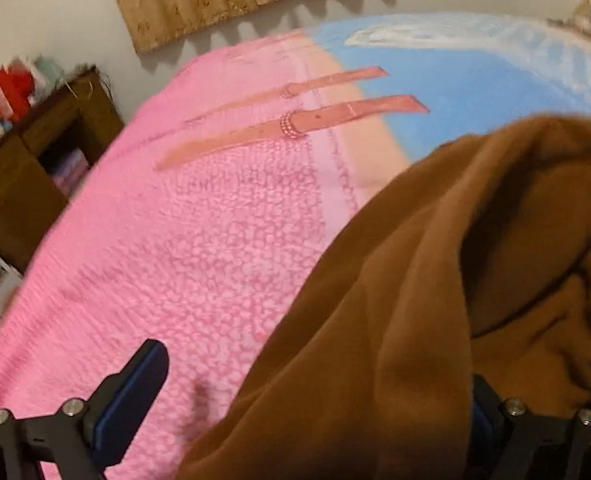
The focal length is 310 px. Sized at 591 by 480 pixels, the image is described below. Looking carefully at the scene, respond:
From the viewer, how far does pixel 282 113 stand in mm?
285

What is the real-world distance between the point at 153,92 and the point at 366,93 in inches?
69.09

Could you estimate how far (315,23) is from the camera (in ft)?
4.379

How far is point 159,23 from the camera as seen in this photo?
1.214 meters

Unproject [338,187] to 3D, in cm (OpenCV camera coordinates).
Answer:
(2.6, -3.2, 18.4)

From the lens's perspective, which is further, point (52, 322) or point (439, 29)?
point (439, 29)

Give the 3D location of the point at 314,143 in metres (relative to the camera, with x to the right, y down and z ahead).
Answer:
(0.015, -0.075, 0.227)

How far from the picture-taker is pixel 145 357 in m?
0.088

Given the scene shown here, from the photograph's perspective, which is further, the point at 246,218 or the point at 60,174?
the point at 60,174

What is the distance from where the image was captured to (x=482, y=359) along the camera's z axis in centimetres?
9.7

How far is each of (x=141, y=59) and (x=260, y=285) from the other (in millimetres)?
1887

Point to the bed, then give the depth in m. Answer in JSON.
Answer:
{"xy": [181, 242], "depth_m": 0.181}

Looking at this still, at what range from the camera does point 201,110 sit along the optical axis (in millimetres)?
366

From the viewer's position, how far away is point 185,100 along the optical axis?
1.415 ft

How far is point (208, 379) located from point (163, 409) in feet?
0.086

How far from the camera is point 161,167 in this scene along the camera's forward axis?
0.270 m

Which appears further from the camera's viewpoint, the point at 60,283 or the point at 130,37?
the point at 130,37

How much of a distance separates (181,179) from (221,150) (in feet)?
0.144
